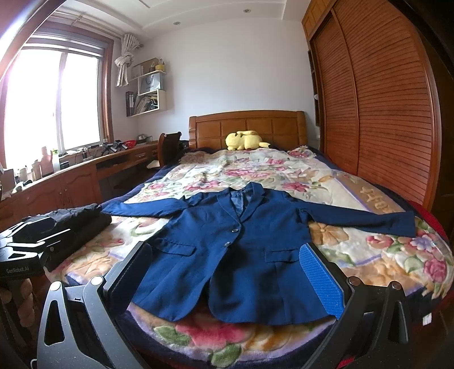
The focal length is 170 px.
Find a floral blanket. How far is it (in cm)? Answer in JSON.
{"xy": [197, 341], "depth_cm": 17.9}
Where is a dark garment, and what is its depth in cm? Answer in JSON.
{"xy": [234, 242], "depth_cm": 41.6}
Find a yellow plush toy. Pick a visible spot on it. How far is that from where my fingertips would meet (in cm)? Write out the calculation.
Where the fingertips would meet: pixel (226, 240), depth ≈ 12.9 cm
Yellow plush toy: pixel (241, 140), depth ≈ 171.0 cm
Forward = object depth - fingertip depth = 171.0 - 12.9 = 158.1 cm
Right of the fingertips ≈ 16.6 cm
Down from the fingertips ≈ -56.8 cm
Total distance = √(forward² + right² + down²) = √(158.1² + 16.6² + (-56.8)²) = 168.8 cm
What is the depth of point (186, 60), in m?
1.788
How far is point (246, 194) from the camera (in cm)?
68.3
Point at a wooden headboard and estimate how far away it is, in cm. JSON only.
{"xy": [283, 128], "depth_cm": 186.5}
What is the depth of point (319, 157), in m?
1.418
